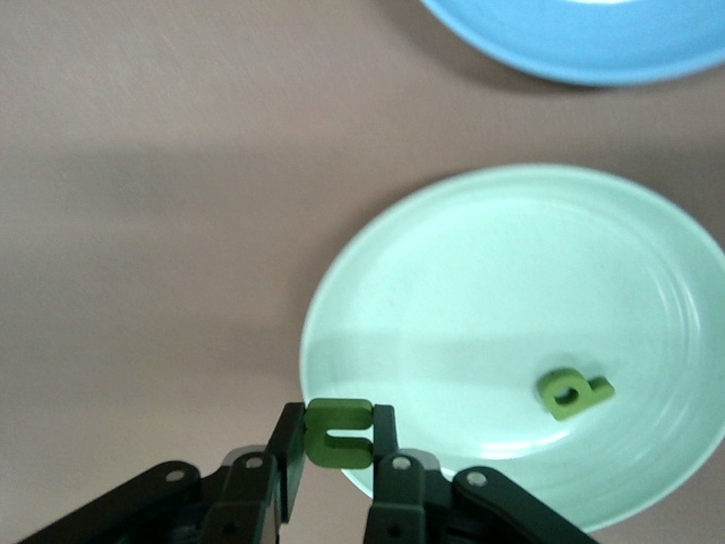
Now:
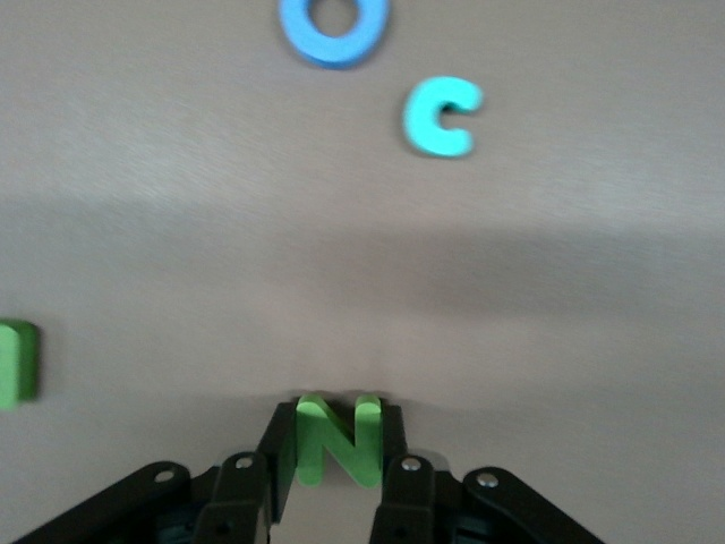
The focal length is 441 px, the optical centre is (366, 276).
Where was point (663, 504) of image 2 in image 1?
[156, 112]
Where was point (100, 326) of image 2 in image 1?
out of view
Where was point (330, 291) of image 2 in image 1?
out of view
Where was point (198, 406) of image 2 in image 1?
out of view
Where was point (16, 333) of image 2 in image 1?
out of view
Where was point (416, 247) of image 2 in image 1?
out of view
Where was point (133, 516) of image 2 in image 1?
on the gripper
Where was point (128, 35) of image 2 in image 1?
out of view
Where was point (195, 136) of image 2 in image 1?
out of view
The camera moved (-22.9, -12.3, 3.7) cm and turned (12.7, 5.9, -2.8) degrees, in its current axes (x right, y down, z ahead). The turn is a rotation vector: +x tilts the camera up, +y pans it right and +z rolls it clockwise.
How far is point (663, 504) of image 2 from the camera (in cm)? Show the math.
Same point in image 1: (156, 112)
Lens distortion: small
Without the rotation = (156, 112) rotated by (-12.7, -5.9, 2.8) degrees = (118, 200)
Parallax in x = 118 - 663 = -545 px
Pixels from centre = 118 - 366 = -248 px
Depth = (focal length * move right - pixels from centre * move ahead) / parallax = (441 * (-22.9) - (-248) * 3.7) / (-545) = (-10098.9 - (-917.6)) / (-545) = -9181.3 / (-545) = 16.8 cm
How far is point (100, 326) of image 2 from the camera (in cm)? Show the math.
Same point in image 1: out of view, so can't triangulate
Depth by eye: about 16.0 cm
